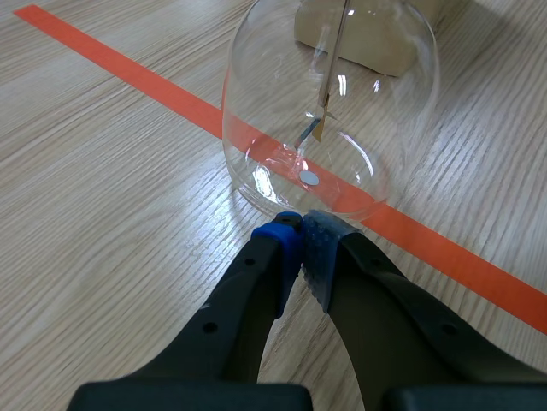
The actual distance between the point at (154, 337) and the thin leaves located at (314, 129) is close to 14.6 centimetres.
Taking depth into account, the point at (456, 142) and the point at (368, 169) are 6.8 centimetres apart.
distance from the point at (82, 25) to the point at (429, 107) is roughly 27.7 centimetres
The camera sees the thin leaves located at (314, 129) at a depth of 21.0 centimetres.
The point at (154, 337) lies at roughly 14.2 centimetres from the camera.
